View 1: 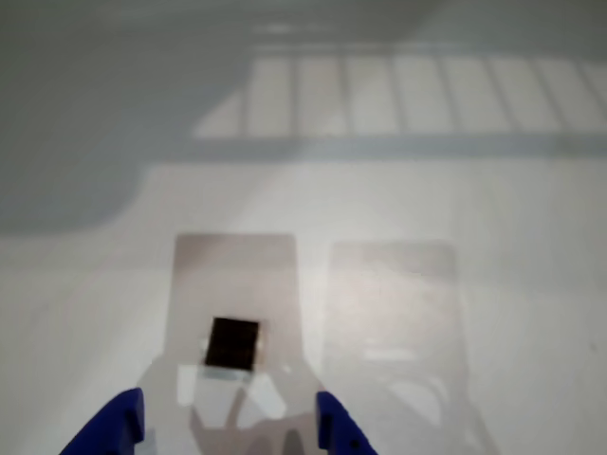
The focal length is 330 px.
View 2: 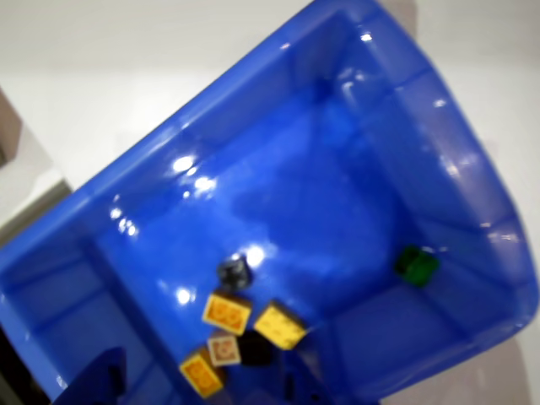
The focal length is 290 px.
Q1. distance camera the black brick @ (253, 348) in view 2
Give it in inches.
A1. About 7.1 inches.

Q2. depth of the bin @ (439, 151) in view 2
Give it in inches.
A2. Somewhere near 4.2 inches.

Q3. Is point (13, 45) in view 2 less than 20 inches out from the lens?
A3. Yes

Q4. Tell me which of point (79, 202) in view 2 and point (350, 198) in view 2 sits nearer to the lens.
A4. Point (79, 202) in view 2, by the look of it.

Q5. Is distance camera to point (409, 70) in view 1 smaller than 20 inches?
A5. Yes

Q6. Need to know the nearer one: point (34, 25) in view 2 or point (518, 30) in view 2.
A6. Point (518, 30) in view 2 is closest.

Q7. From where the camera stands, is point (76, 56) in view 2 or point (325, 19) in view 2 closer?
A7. point (325, 19) in view 2

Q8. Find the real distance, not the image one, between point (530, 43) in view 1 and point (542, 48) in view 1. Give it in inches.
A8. About 0.3 inches apart.

